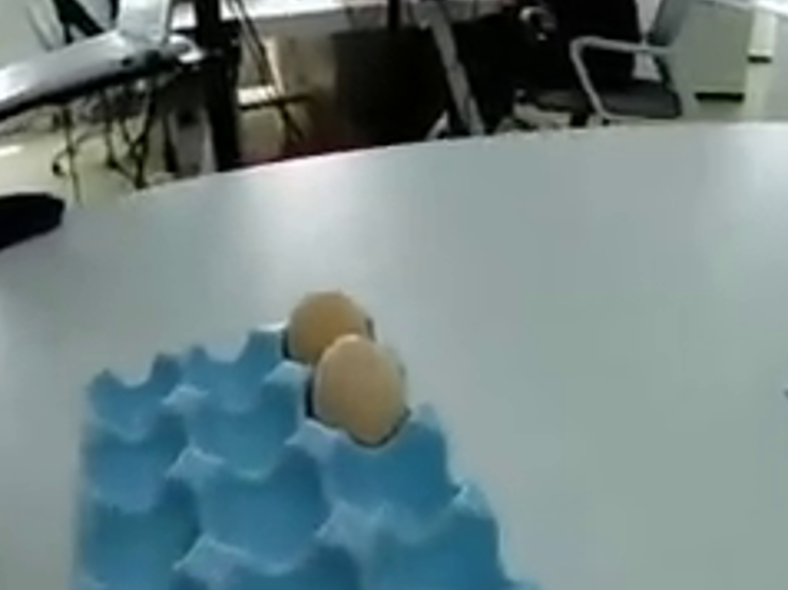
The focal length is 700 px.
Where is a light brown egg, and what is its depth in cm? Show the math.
Position in the image: (326, 316)
Edge pixels: (286, 342), (360, 305)
Apparent size = √((360 − 286)² + (342 − 305)²) = 83 px
Real size ≈ 3.8 cm
Distance = focal length × real size / apparent size = 700 × 3.8 / 83 = 32.0 cm
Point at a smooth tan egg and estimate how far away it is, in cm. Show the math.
Position in the image: (362, 399)
Edge pixels: (318, 364), (404, 413)
Apparent size = √((404 − 318)² + (413 − 364)²) = 99 px
Real size ≈ 4.0 cm
Distance = focal length × real size / apparent size = 700 × 4.0 / 99 = 28.3 cm
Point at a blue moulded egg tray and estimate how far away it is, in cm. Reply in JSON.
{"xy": [309, 571], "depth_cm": 21.7}
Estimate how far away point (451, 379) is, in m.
0.356
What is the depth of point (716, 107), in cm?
383.1
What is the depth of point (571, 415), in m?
0.332
